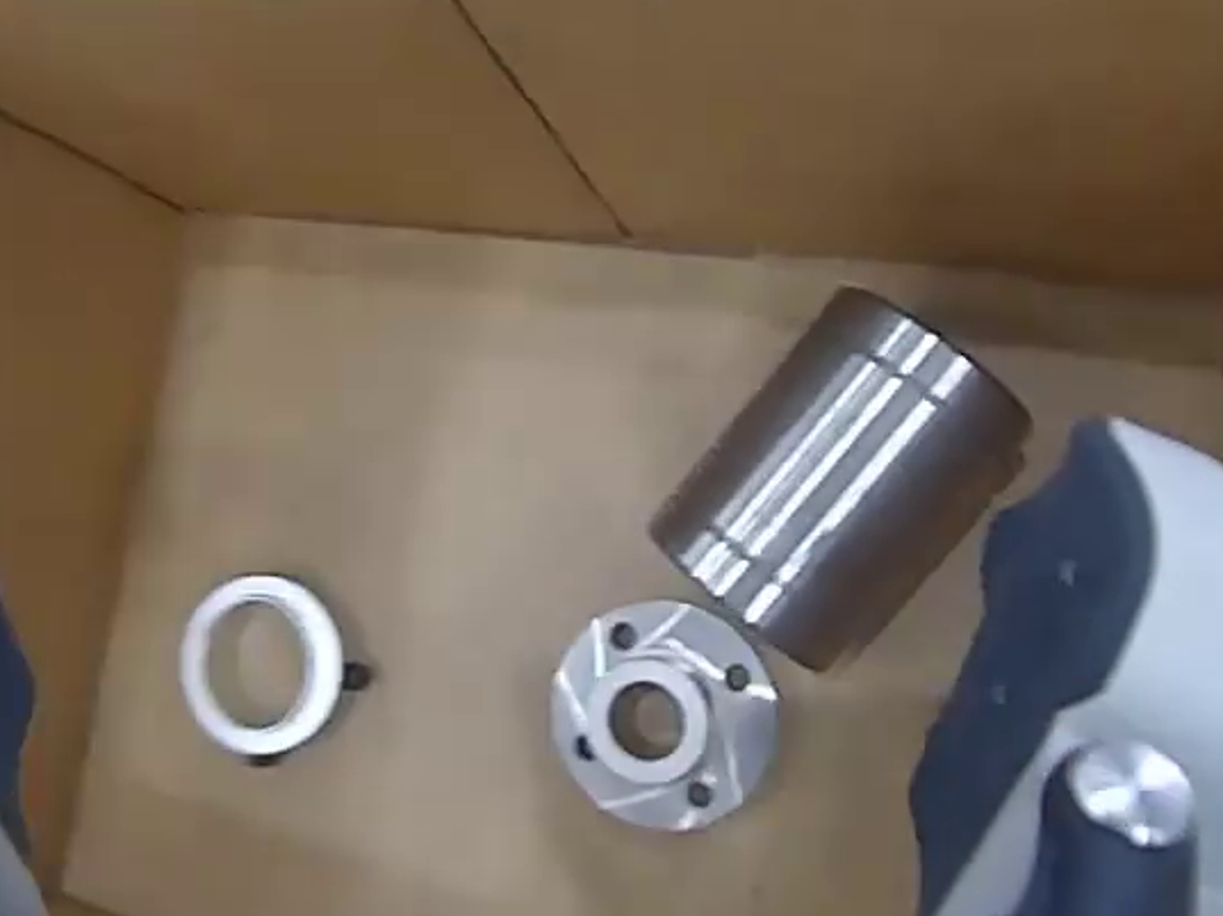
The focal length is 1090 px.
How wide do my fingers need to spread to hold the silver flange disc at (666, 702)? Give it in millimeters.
It's about 56 mm across.

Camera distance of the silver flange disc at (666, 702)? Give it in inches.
10.7 in.

